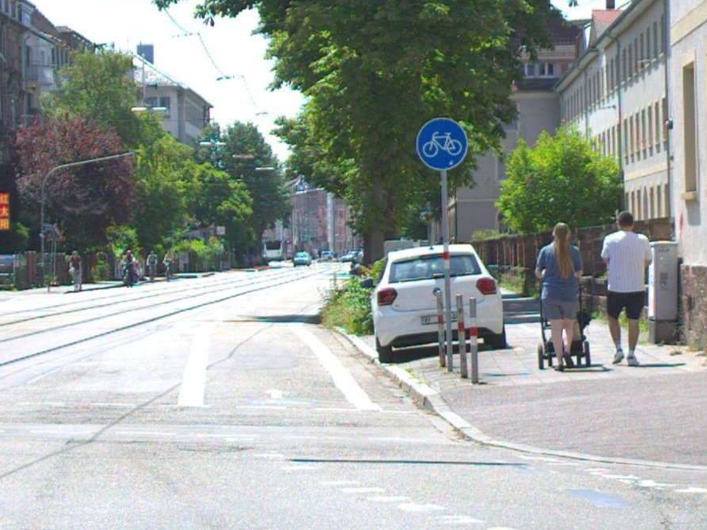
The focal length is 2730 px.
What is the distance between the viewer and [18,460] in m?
19.3

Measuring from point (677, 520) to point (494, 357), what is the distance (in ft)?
60.6

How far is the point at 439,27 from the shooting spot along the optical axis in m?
51.5

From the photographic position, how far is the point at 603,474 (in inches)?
740

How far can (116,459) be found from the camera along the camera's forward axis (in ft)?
64.2

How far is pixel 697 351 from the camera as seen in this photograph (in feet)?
105

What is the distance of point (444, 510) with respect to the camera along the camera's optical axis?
1557 cm

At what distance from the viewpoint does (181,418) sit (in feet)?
79.8

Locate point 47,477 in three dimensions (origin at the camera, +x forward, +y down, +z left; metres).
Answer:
(18.04, 1.40, 2.03)

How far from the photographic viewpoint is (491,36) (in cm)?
5173

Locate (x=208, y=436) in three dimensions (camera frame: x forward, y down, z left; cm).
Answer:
(2218, 139, 118)

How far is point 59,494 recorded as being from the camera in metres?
16.8

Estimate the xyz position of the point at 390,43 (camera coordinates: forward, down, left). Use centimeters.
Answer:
(5198, -418, -71)
